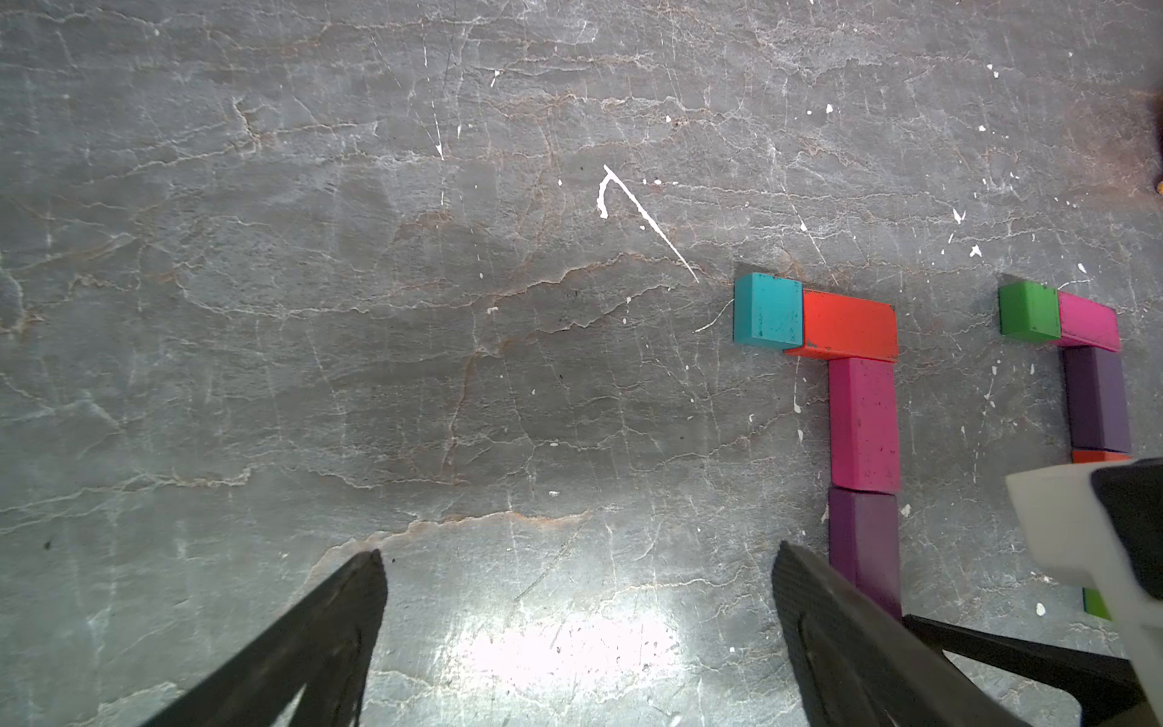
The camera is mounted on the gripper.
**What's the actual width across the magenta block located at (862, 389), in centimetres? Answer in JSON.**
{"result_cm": 3.3}

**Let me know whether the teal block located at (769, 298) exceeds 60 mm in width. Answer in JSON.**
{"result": false}

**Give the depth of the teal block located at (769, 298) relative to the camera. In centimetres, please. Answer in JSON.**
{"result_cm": 19.5}

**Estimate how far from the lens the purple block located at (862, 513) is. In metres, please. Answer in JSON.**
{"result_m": 0.195}

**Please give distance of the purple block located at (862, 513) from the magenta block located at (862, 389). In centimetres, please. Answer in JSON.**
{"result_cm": 5.6}

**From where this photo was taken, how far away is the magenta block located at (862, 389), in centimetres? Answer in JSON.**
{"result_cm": 20.4}

